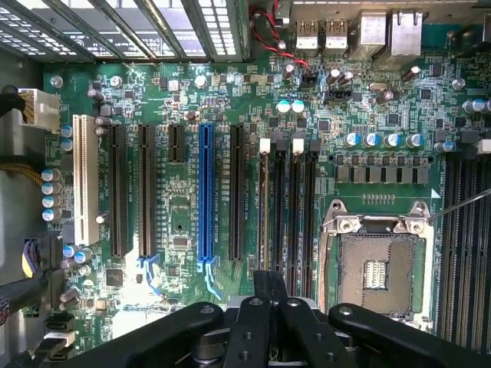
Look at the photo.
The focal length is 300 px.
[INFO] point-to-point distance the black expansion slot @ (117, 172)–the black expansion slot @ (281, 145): 11.0cm
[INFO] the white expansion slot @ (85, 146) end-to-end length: 8.5cm
